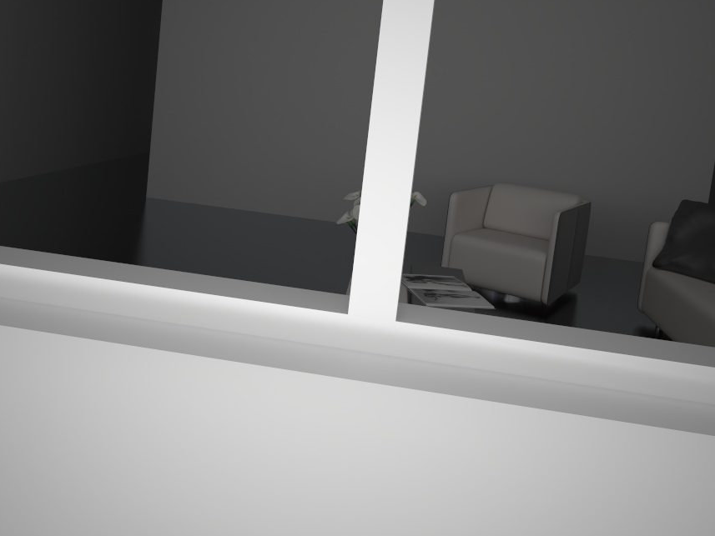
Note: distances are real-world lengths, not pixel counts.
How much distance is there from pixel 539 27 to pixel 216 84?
3.05 m

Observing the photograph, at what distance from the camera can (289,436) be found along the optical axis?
1659 millimetres

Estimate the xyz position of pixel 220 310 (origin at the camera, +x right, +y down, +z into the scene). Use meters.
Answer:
(-0.23, 0.07, 1.27)

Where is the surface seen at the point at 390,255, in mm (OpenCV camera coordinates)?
(55, -21, 1220)

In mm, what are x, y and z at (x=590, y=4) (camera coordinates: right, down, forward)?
(2078, -2334, 6325)

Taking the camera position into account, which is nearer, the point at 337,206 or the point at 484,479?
the point at 484,479

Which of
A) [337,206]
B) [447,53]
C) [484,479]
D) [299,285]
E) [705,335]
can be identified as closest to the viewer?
[484,479]

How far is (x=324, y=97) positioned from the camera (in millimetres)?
6755

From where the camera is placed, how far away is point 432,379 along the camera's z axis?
3.87 ft

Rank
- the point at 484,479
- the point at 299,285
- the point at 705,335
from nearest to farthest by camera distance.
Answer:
the point at 484,479
the point at 705,335
the point at 299,285

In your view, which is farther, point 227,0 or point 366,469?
point 227,0

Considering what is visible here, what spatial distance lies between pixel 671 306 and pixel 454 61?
3.19m

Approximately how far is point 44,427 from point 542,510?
1.11 meters

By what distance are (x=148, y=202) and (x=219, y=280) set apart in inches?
231

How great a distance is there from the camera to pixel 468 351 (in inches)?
49.0

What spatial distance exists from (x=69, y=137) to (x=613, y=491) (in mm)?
7913

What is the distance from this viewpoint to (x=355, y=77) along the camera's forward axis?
6685 mm

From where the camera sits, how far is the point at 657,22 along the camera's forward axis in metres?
6.31

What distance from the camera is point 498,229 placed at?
17.9 feet

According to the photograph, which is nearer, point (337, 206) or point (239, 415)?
point (239, 415)

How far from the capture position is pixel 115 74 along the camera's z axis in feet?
29.9

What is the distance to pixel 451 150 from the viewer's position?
6.75 meters

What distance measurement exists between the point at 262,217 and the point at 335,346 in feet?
18.6
